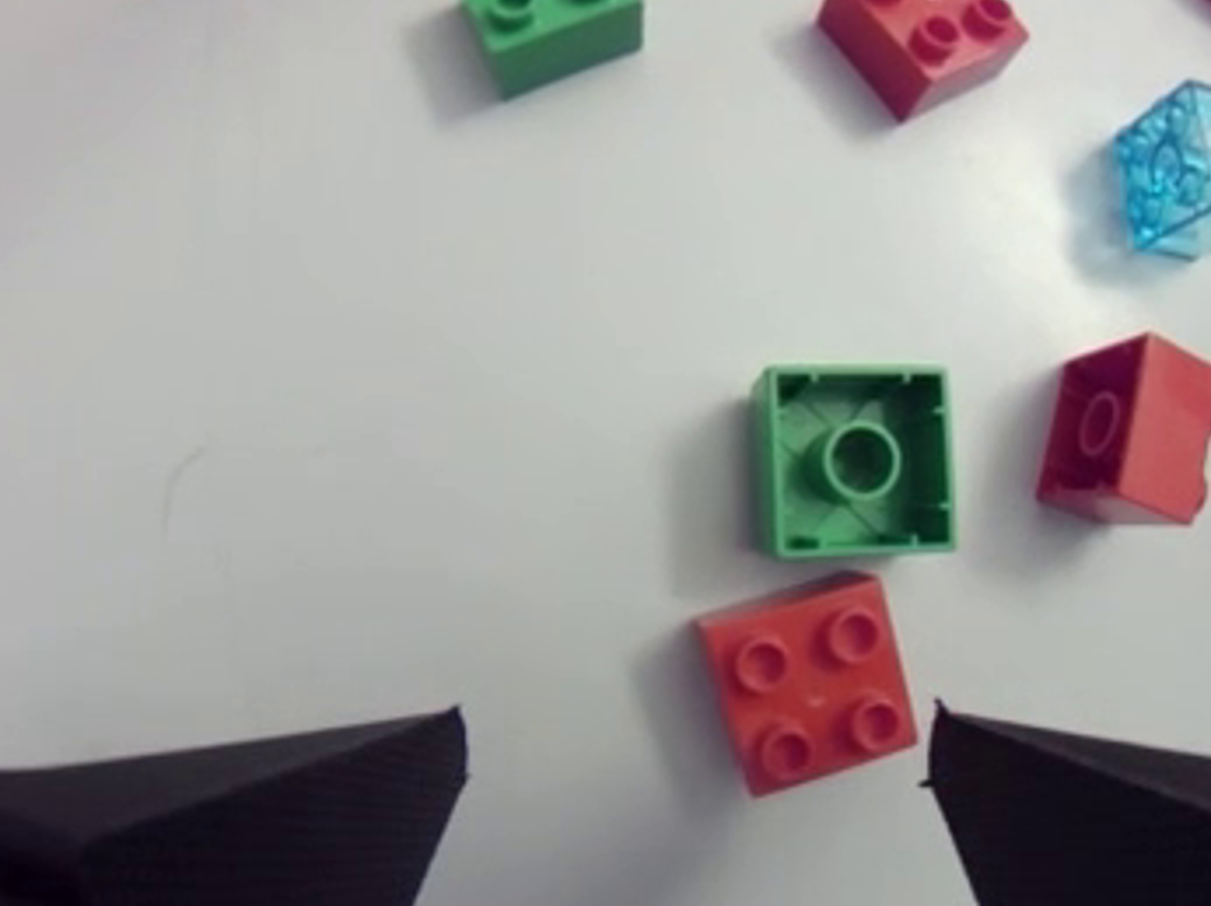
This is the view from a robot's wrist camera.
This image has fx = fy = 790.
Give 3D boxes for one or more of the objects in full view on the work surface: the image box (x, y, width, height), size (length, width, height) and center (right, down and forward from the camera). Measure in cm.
- green toy brick: [752, 367, 204, 193]; [3.5, 3.2, 2.5]; [4.2, 0.1, 13.5] cm

